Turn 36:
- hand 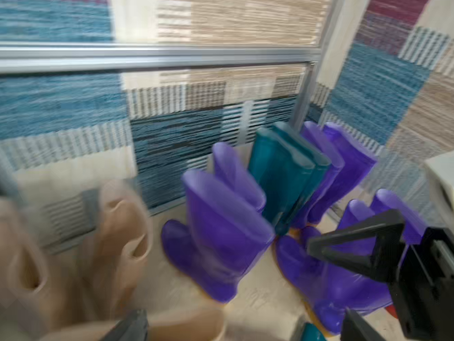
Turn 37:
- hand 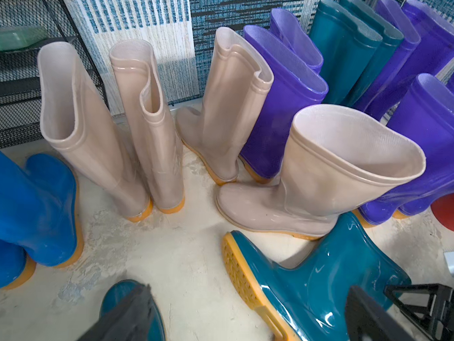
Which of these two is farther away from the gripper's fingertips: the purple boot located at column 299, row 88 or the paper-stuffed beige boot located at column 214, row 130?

the paper-stuffed beige boot

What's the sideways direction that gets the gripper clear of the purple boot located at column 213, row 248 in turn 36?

right

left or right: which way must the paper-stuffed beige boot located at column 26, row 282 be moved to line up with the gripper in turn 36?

right

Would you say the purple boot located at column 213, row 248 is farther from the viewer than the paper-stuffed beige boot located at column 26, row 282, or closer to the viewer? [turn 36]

farther

